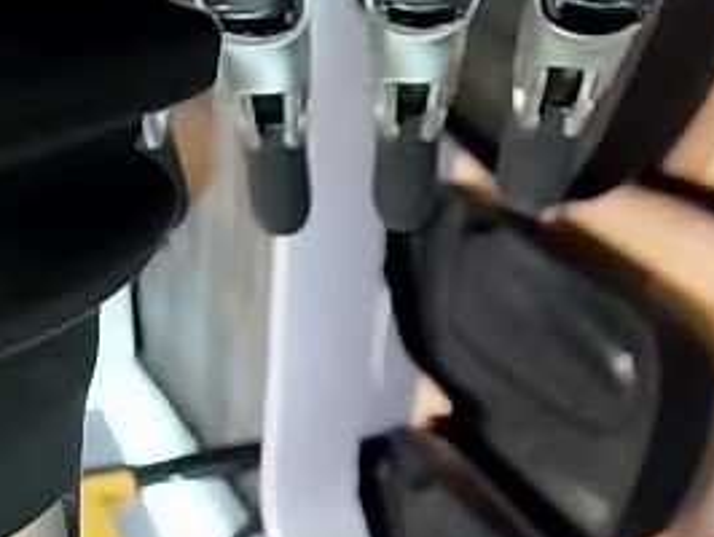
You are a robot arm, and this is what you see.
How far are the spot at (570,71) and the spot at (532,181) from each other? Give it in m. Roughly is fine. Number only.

0.03

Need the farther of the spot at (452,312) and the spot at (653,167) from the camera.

spot at (452,312)

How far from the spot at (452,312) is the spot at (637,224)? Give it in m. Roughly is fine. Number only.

0.14

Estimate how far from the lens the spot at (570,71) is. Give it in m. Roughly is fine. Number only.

0.14

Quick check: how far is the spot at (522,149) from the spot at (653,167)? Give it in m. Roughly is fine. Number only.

0.23

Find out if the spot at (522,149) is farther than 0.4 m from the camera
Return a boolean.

false

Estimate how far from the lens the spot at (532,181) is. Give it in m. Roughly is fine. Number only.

0.17

